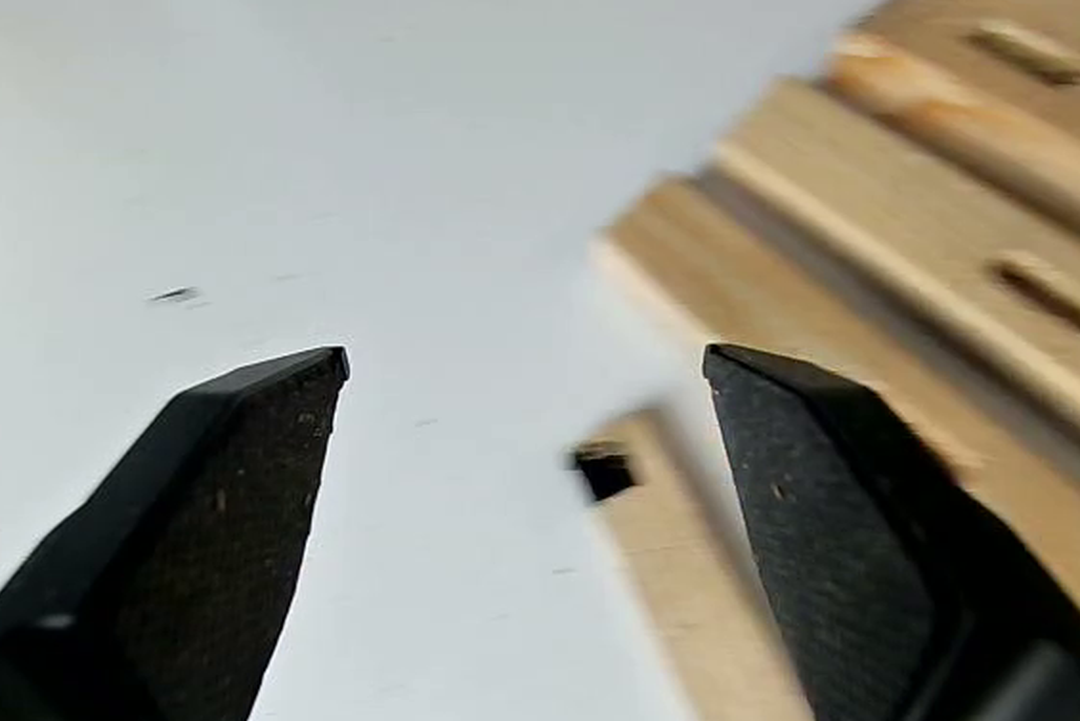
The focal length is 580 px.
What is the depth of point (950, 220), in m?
0.166
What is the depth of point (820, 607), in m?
0.067
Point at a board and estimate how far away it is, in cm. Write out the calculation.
Location: (679, 536)
Endpoints: (648, 613), (737, 574)
Size in the image = sqrt((737 - 648)**2 + (613 - 574)**2) = 97 px
Real size ~ 2.5 cm
Depth = focal length * real size / size in the image = 580 * 2.5 / 97 = 14.9 cm
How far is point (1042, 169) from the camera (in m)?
0.170
